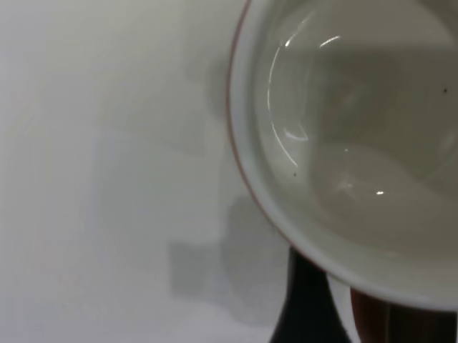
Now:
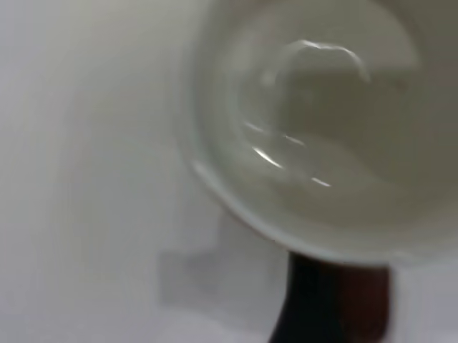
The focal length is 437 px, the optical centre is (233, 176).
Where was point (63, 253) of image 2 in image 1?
[100, 198]
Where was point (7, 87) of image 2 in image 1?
[38, 26]
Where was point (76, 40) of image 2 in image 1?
out of view
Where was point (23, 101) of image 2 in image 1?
[56, 40]
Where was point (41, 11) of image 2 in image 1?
out of view
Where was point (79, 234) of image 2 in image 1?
[116, 178]
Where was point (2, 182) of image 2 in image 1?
[36, 126]
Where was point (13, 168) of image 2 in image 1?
[47, 111]
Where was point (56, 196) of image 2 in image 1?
[92, 139]
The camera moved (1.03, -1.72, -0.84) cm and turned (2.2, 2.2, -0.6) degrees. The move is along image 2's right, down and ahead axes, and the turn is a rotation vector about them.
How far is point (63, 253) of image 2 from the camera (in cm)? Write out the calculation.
In image 1: (100, 198)
Lens distortion: small
Without the rotation = (100, 198) rotated by (-2.2, -2.2, 0.6) degrees = (81, 214)
Disparity in y = 214 - 253 = -39 px
Pixels from centre = 214 - 176 = 38 px
Depth = (focal length * move down - pixels from centre * move ahead) / disparity = (437 * (-1.72) - 38 * (-0.84)) / (-39) = (-751.64 - (-31.92)) / (-39) = -719.72 / (-39) = 18.5 cm
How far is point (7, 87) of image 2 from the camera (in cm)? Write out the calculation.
In image 1: (38, 26)
Lens distortion: small
Without the rotation = (38, 26) rotated by (-2.2, -2.2, 0.6) degrees = (22, 40)
Disparity in y = 40 - 87 = -47 px
Pixels from centre = 40 - 176 = -136 px
Depth = (focal length * move down - pixels from centre * move ahead) / disparity = (437 * (-1.72) - (-136) * (-0.84)) / (-47) = (-751.64 - 114.24) / (-47) = -865.88 / (-47) = 18.4 cm
